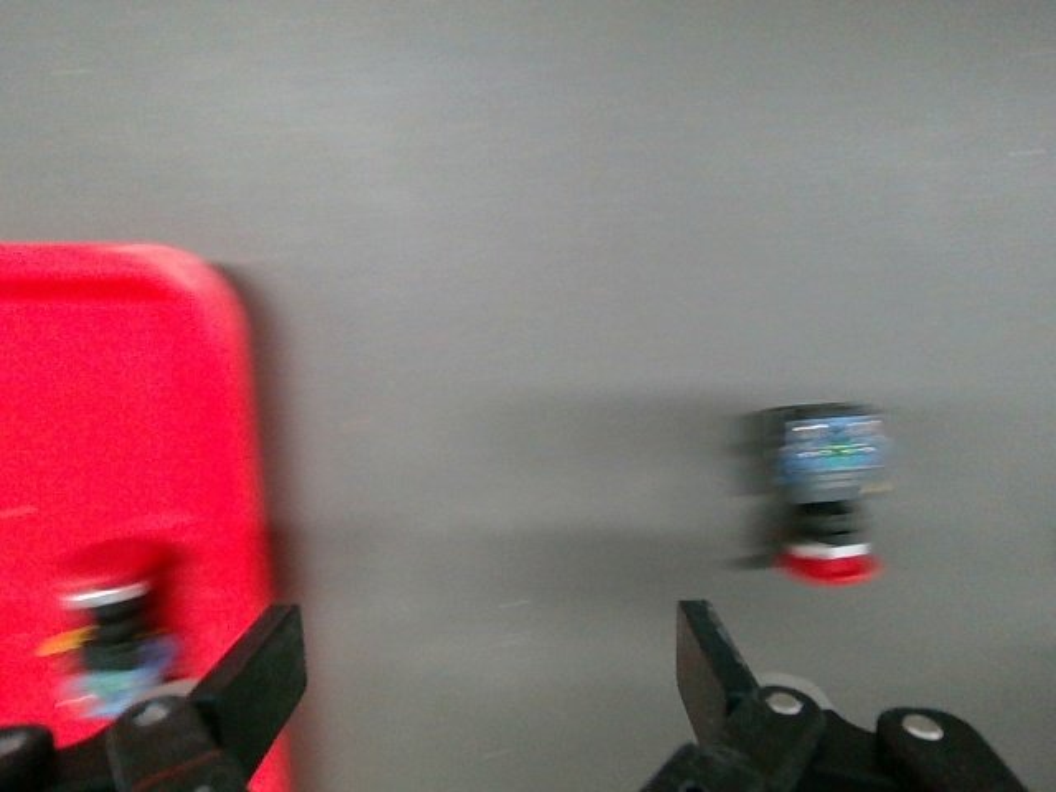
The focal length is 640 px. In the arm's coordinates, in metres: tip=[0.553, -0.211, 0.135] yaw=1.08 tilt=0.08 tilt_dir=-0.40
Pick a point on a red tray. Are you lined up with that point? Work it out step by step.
Red tray: pixel (129, 441)
Where the gripper would land: (509, 482)
Offset right in the picture: about -0.179 m
Offset up in the picture: about 0.025 m
Picture right, in the arm's axes = (cos(yaw), sin(yaw)) = (cos(1.08), sin(1.08)) = (0.471, 0.882)
Picture up, in the arm's axes = (-sin(yaw), cos(yaw)) = (-0.882, 0.471)
Move = offset right * picture right + offset up * picture up = -0.179 * (0.471, 0.882) + 0.025 * (-0.882, 0.471) = (-0.106, -0.146) m
New position = tip + move = (0.553, -0.211) + (-0.106, -0.146) = (0.447, -0.357) m
Distance to move = sqrt((-0.106)^2 + (-0.146)^2) = 0.180 m
Lined up (within 0.02 m)? 0.180 >= 0.02, so no
